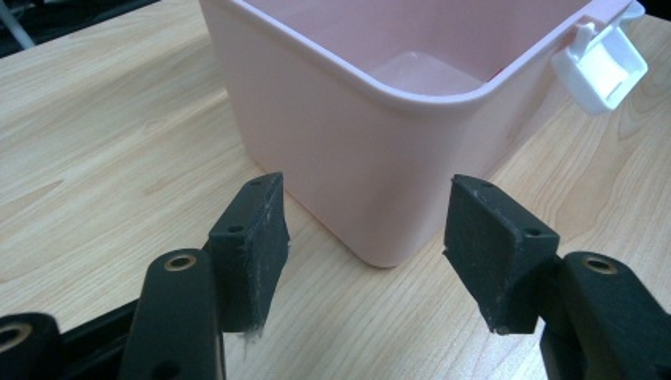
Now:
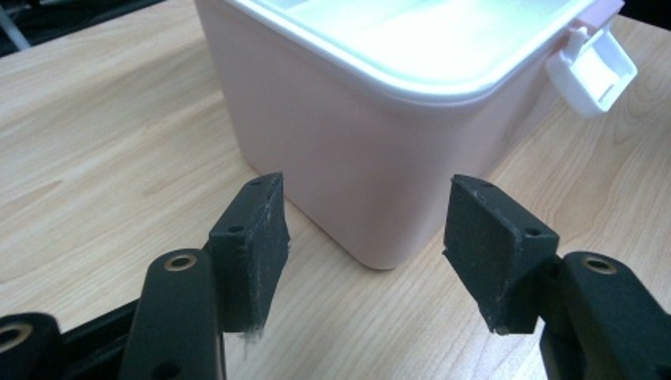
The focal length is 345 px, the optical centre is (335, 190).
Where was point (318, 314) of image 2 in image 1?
[318, 313]
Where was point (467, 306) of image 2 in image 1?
[467, 305]
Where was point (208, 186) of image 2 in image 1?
[207, 184]
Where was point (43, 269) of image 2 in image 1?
[44, 269]
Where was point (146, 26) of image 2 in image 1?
[146, 24]
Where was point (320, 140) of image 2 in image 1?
[317, 139]
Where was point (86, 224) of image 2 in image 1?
[87, 223]
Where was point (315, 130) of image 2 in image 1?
[312, 129]
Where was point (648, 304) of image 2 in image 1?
on the gripper
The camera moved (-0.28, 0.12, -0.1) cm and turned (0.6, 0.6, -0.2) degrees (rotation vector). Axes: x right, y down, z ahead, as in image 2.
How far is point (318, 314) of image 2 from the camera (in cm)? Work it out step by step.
Match in image 1: (318, 313)
Lens distortion: small
Corrected for the turn = (318, 313) rotated by (-0.6, -0.6, 0.2) degrees = (314, 317)
Shift in x = 314 − 318 = -4 px, too small to triangulate
Estimated depth ≈ 18.9 cm
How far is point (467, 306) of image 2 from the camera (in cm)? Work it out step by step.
Match in image 1: (467, 305)
Lens distortion: small
Corrected for the turn = (467, 305) rotated by (-0.6, -0.6, 0.2) degrees = (463, 309)
Shift in x = 463 − 467 = -4 px, too small to triangulate
Estimated depth ≈ 19.4 cm
